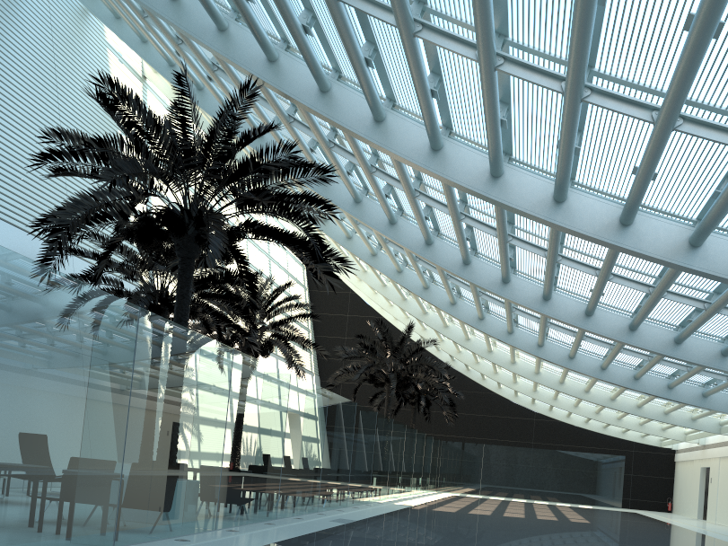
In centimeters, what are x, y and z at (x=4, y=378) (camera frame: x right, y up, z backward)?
(-299, -88, -658)

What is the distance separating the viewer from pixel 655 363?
61.5 feet

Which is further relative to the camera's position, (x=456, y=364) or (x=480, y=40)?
(x=456, y=364)

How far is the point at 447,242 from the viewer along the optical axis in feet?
57.7

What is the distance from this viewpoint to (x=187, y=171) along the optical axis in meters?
13.1

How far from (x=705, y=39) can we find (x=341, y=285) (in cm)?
3796

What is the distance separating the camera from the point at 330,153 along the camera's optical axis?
15.7 metres

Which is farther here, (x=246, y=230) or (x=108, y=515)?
(x=246, y=230)

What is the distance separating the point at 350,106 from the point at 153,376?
515 cm

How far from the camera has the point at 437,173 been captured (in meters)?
11.5

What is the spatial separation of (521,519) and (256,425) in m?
11.5

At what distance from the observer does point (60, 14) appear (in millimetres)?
22662

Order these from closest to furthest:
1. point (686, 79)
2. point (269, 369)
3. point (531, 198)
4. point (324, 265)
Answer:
point (686, 79), point (531, 198), point (324, 265), point (269, 369)

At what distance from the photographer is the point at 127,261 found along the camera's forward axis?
17132 millimetres

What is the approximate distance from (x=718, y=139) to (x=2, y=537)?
24.8 feet

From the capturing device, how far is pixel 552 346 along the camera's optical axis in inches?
887

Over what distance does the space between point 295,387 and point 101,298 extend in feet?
22.4

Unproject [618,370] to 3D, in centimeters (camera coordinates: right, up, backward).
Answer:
(726, -273, -2197)

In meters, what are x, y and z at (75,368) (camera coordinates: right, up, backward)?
(-2.76, -0.92, -7.59)

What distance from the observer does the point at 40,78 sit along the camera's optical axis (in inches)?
823

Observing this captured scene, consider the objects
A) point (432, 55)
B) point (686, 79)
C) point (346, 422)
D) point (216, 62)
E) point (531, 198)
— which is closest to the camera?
point (686, 79)

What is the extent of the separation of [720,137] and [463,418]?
3422 cm

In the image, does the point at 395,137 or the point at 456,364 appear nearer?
the point at 395,137
